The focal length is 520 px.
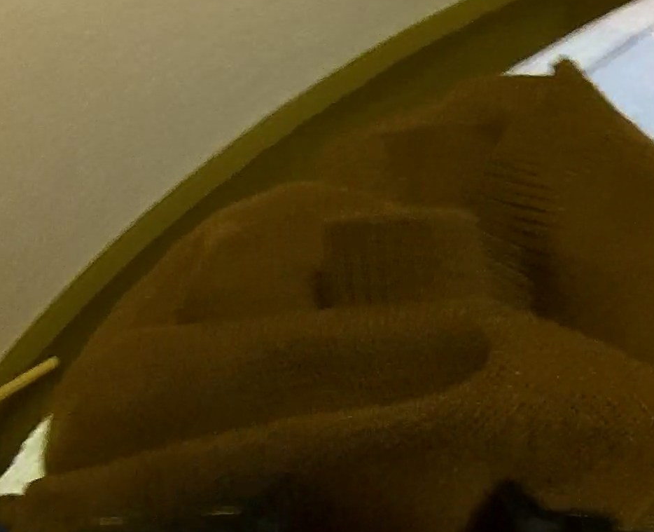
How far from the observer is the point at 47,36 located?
2.484ft

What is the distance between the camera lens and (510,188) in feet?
0.626

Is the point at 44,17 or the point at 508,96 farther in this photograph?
the point at 44,17

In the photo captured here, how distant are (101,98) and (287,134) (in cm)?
43.1

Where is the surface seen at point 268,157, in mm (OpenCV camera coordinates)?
(-133, -243, 1138)

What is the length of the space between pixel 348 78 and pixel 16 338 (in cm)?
96.5

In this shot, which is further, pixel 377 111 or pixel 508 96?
pixel 377 111

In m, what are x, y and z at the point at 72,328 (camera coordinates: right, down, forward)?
(-0.598, 0.118, 1.104)

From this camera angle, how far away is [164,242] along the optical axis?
1119 mm

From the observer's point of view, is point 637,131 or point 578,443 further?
point 637,131

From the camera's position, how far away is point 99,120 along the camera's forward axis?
916 millimetres

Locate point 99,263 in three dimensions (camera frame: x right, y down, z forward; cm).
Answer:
(-50.9, -2.3, 108.6)

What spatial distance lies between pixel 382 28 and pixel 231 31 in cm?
35.7

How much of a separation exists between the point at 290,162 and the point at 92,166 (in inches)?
16.41

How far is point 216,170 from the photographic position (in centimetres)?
112.3

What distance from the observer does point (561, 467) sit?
9.7cm

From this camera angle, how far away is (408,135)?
0.237 metres

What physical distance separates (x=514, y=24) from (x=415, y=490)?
1.321 metres

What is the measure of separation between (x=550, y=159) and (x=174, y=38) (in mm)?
896

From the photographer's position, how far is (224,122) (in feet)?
3.507

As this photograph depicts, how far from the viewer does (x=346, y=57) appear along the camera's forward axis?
3.652 ft

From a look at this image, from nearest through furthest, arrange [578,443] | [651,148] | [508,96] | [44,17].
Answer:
[578,443], [651,148], [508,96], [44,17]

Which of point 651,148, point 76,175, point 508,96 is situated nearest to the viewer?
point 651,148
